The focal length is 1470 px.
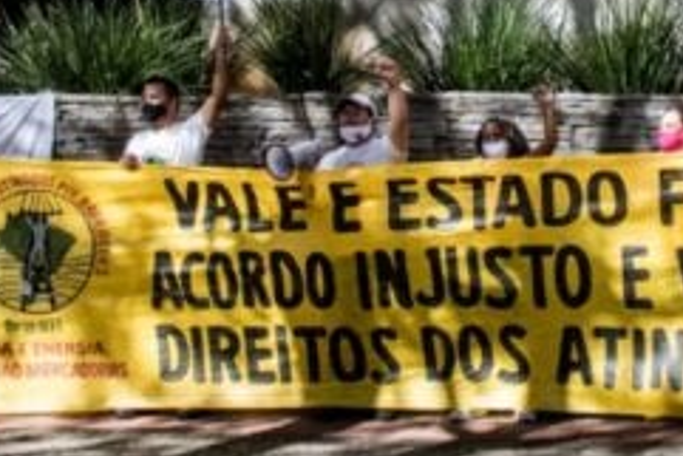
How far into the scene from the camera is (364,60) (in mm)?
11289

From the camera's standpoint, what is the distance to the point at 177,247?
890cm

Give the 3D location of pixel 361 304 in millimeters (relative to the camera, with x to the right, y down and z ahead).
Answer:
(119, 432, 8493)

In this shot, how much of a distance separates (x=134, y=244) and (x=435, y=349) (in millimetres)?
1959

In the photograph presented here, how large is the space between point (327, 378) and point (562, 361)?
138cm

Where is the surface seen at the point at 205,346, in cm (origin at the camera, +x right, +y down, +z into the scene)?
(-77, 68, 882)

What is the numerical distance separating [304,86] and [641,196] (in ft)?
12.6

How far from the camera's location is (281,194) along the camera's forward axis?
8.70 m

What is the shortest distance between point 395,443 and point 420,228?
124 cm

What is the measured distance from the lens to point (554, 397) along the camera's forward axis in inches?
318

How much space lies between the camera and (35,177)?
929cm

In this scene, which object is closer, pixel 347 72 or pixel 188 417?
pixel 188 417

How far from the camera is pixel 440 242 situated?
8.31 meters

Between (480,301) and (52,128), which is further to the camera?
(52,128)

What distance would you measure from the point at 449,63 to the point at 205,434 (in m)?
3.54

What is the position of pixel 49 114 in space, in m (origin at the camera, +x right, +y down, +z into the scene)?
(-2.07, -0.82, 10.86)

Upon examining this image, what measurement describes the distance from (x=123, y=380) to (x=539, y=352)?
2521 mm

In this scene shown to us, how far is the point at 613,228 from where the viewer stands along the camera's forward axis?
26.0 feet

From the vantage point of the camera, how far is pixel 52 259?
30.2ft

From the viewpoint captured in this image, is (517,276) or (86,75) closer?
(517,276)

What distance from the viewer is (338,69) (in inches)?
439
